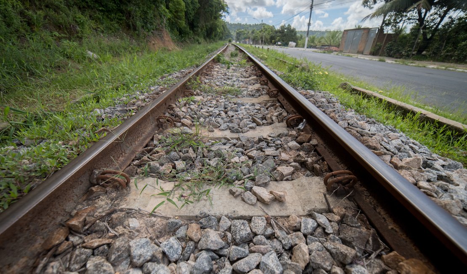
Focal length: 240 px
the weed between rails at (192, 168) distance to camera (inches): 39.5
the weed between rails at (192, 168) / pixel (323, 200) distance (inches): 21.3
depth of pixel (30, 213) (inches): 36.4
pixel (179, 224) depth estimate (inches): 37.3
